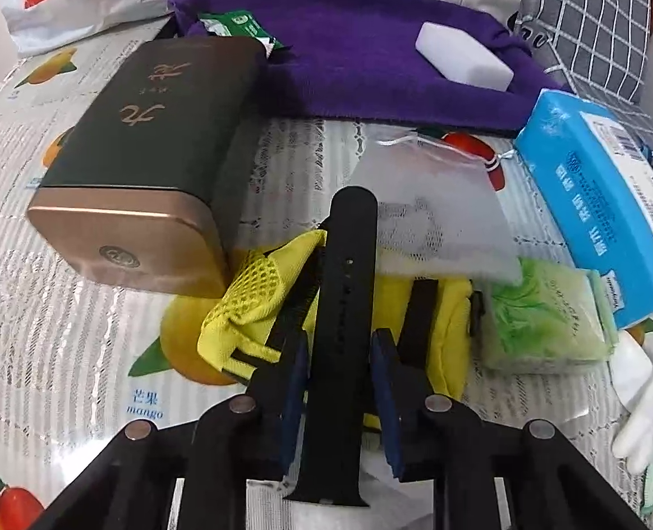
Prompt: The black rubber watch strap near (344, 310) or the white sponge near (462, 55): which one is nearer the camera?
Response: black rubber watch strap

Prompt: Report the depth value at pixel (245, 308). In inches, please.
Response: 4.9

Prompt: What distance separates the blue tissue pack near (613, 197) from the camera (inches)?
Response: 5.4

